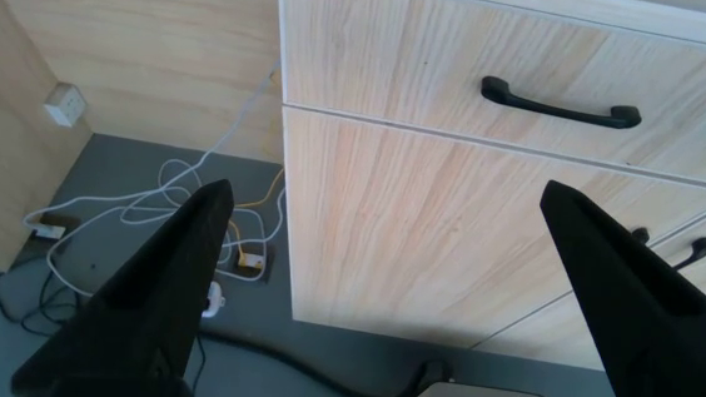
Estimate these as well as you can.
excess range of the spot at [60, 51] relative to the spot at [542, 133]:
0.584 meters
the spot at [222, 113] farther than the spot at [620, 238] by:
0.934 meters
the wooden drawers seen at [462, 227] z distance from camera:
0.498 meters
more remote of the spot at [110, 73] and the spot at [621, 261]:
the spot at [110, 73]
